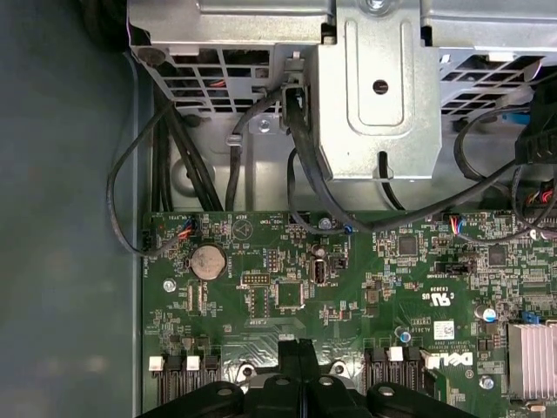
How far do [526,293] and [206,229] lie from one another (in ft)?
0.674

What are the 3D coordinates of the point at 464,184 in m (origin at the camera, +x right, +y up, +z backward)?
(0.126, 0.019, -0.230)

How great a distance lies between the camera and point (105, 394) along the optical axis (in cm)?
16.4

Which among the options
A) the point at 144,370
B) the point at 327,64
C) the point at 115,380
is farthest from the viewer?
the point at 144,370

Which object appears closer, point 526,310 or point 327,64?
point 327,64

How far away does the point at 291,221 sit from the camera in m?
0.208

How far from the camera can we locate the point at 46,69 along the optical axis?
4.79 inches

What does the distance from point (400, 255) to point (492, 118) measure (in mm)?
112

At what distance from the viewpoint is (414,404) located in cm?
9.7

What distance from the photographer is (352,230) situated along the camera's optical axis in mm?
214

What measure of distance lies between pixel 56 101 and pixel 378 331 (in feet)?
0.666

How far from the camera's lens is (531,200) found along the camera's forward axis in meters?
0.215

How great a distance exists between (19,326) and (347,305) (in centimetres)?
16.4

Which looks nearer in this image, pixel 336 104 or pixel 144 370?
pixel 336 104

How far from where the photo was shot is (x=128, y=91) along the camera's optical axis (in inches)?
7.55

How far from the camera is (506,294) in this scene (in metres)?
0.216

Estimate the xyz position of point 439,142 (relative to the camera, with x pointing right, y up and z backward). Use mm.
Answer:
(63, 27, -134)

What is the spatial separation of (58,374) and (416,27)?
19.1cm

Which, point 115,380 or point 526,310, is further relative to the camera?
point 526,310

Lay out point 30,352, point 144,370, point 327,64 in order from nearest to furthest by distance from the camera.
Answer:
point 30,352
point 327,64
point 144,370

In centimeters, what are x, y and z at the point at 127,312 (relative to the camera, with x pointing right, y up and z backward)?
(-8.3, -5.5, -19.1)

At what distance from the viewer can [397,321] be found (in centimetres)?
21.3

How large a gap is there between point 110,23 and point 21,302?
0.117 m
